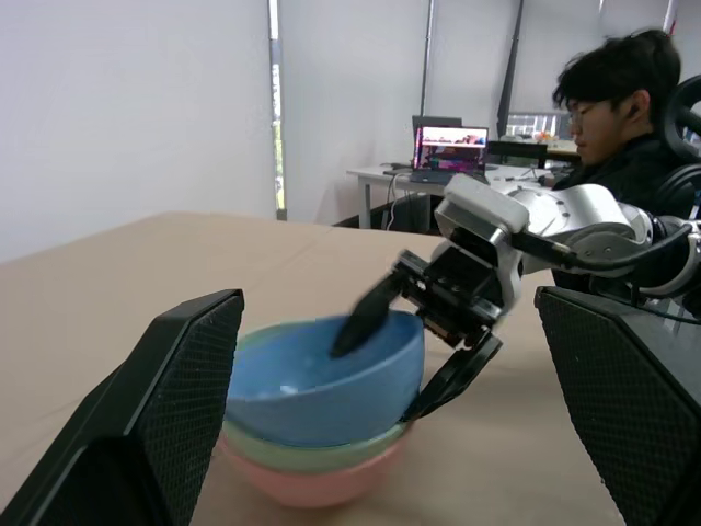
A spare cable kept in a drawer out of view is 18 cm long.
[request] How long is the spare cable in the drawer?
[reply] 18 cm
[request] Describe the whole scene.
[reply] A robot arm with a black gripper is holding the rim of the top bowl in a stack of blue, green and pink bowls on a light brown table. Two black gripper fingers frame the view from either side. In the background, a dark-haired person sits near a white desk with an open laptop, in front of pale blinds.
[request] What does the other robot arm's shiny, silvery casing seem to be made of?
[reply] Metal
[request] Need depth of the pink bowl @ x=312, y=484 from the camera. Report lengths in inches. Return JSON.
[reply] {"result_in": 8.6}
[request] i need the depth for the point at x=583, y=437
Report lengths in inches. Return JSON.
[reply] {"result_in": 3.4}
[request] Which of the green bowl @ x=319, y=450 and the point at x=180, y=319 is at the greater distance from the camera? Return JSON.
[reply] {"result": "green bowl @ x=319, y=450"}
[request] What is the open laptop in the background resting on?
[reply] A white desk
